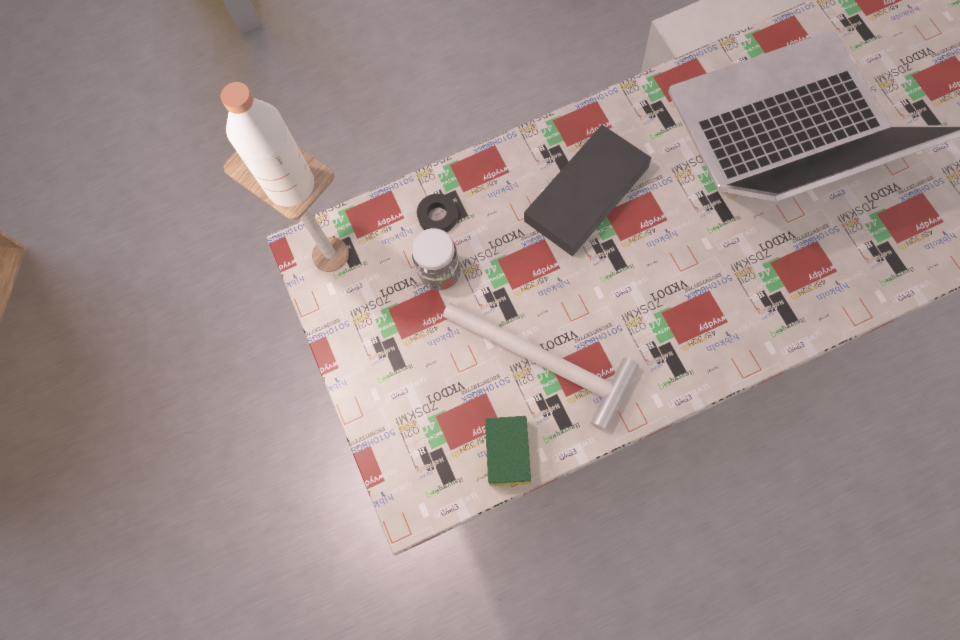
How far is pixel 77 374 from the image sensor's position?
6.745 feet

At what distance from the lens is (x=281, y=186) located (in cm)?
94.8

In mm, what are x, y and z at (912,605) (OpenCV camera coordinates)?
(956, 631, 1758)

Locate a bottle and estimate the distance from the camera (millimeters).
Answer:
[266, 146], 869 millimeters

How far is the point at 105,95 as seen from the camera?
2.32 meters

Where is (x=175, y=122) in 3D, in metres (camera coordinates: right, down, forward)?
(-0.872, -0.565, 2.277)

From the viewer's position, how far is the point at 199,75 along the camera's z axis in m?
2.32

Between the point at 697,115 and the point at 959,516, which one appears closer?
the point at 697,115

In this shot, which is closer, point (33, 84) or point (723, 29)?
point (723, 29)

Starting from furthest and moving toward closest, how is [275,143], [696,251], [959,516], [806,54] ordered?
1. [959,516]
2. [806,54]
3. [696,251]
4. [275,143]

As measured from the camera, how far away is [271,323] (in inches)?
81.31

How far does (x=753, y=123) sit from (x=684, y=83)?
132 mm

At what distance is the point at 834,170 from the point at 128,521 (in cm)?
172.3

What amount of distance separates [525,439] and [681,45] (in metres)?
1.25

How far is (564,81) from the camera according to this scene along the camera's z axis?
2236 mm

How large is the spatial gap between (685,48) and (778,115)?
73.3 centimetres

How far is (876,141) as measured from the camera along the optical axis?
119.9 centimetres

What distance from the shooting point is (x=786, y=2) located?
196.8 centimetres

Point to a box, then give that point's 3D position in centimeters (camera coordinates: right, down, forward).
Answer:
[587, 189], at (16.9, -20.5, 124.8)
